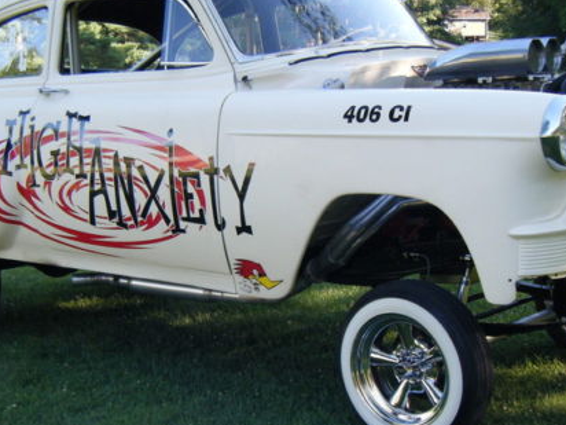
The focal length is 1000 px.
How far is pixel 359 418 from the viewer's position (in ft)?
14.4

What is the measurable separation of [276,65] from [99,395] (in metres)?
1.88

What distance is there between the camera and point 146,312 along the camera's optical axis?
674cm

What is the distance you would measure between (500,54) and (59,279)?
15.9ft

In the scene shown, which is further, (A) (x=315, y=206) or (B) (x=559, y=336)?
(B) (x=559, y=336)

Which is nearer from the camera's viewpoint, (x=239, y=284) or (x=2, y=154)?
(x=239, y=284)

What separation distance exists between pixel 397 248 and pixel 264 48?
46.0 inches

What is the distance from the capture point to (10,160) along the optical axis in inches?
220

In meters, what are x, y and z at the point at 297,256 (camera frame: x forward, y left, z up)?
(4.44, -0.06, -0.20)

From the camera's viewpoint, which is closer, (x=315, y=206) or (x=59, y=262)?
(x=315, y=206)

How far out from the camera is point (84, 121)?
17.2 ft

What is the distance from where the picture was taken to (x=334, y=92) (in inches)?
170

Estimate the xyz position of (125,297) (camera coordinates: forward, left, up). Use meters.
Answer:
(7.29, 1.15, -0.62)

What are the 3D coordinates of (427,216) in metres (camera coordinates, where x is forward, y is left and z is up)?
(4.59, -0.66, -0.02)

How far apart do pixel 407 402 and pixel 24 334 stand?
3014 mm

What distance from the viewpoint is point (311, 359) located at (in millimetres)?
5472

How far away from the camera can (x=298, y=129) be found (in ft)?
14.2

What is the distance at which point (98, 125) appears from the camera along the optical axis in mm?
5155

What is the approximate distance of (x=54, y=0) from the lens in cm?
573

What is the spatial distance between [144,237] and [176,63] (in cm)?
89

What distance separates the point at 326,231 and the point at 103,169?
4.18 feet
